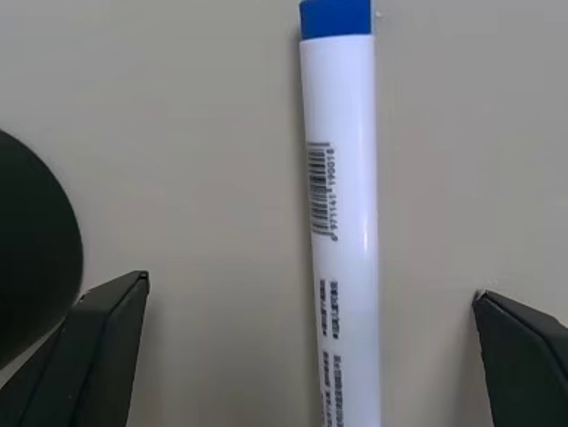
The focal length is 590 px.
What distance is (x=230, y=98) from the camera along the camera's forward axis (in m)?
0.142

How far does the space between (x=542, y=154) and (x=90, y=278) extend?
119 millimetres

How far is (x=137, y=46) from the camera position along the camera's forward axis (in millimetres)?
144

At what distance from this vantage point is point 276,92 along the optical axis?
0.139 meters

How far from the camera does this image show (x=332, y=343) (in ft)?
0.459

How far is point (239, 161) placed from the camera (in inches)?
5.69

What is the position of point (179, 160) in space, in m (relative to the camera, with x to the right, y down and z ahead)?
(-0.027, -0.013, 0.148)

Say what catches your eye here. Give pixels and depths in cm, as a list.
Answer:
- marker (338, 240): 13.3 cm

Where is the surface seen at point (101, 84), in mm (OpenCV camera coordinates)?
(-46, -32, 148)

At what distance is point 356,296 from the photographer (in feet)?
0.446

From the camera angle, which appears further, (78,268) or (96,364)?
(78,268)

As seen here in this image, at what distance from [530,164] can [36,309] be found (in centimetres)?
12.1

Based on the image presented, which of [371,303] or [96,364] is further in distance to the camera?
[371,303]

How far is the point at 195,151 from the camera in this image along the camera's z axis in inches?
5.76

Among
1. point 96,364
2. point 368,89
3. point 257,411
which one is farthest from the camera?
point 257,411

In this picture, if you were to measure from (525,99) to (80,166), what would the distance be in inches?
4.30

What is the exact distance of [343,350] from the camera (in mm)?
140
